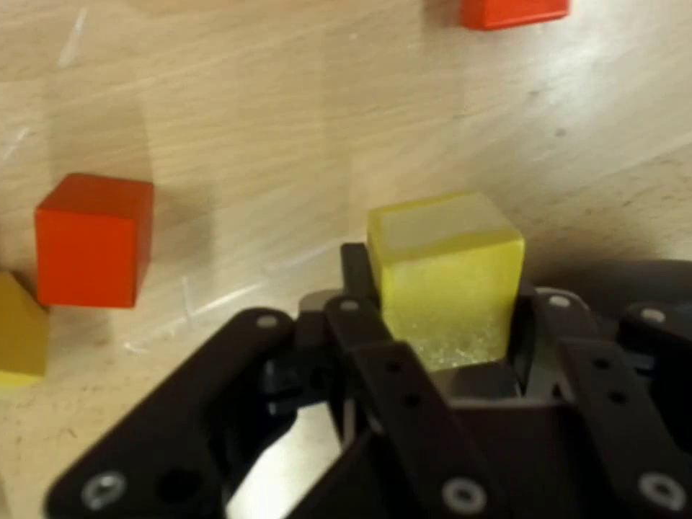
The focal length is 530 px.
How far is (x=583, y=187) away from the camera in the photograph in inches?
8.35

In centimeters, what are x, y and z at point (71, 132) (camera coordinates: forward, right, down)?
(17.1, -8.9, -4.1)

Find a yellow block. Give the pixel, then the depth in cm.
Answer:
[450,281], 13.2 cm

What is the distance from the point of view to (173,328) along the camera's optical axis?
210mm

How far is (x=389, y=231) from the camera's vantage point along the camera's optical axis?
0.138m

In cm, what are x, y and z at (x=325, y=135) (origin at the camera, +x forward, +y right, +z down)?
(18.5, -0.7, -4.3)

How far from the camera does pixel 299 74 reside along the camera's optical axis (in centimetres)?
17.5

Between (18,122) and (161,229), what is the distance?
5.5 centimetres

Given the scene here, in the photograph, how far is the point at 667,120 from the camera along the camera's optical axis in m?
0.204

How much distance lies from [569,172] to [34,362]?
0.682 feet

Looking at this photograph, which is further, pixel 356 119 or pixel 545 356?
pixel 356 119

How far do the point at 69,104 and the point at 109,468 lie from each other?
131mm

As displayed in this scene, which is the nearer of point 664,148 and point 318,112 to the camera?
point 318,112

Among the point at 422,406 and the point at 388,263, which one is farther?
the point at 388,263

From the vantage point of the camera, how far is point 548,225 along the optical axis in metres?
0.218

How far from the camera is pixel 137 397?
8.78 inches

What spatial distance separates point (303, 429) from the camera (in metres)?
0.247

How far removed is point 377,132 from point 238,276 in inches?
2.99
